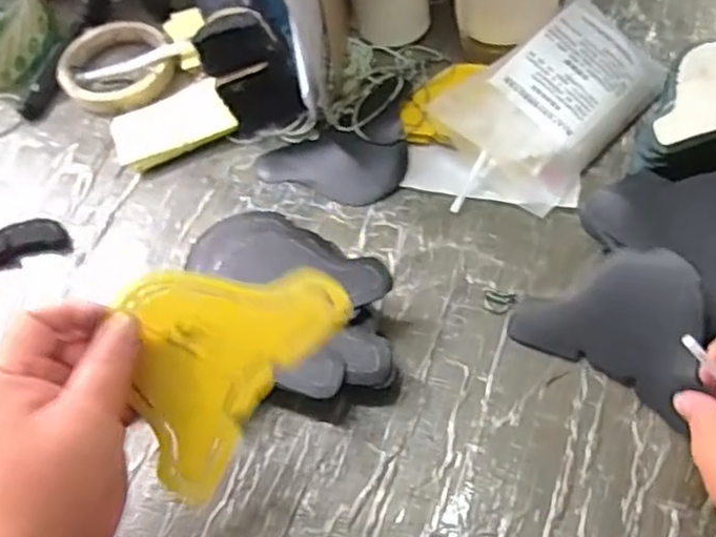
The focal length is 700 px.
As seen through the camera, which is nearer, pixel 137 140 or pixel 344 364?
pixel 344 364

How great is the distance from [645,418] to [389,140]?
278 millimetres

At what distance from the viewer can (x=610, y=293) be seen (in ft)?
1.399

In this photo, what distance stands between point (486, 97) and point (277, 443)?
286mm

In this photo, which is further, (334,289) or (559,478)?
(559,478)

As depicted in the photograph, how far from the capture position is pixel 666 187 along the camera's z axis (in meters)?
0.440

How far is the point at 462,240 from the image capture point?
1.635 feet

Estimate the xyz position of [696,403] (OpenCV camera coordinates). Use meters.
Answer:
(0.190, 0.075, 0.372)

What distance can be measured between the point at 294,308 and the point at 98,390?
3.73 inches

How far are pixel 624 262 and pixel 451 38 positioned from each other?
0.275m

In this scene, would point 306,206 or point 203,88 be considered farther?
point 203,88

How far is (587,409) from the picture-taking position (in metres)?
0.417

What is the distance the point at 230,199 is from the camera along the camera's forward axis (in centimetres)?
55.6

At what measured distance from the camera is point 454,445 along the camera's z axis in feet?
1.378

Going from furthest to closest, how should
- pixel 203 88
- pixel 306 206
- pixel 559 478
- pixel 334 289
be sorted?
1. pixel 203 88
2. pixel 306 206
3. pixel 559 478
4. pixel 334 289

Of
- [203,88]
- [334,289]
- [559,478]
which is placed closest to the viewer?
[334,289]

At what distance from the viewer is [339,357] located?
430 mm

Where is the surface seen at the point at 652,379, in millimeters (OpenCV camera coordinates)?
(179, 68, 406)

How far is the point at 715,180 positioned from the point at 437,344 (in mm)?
208

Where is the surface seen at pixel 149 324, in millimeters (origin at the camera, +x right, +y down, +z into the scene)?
(-98, 28, 353)

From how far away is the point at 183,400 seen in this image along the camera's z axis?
364 millimetres

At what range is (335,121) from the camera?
1.851 ft

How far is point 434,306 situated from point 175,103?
0.918 feet
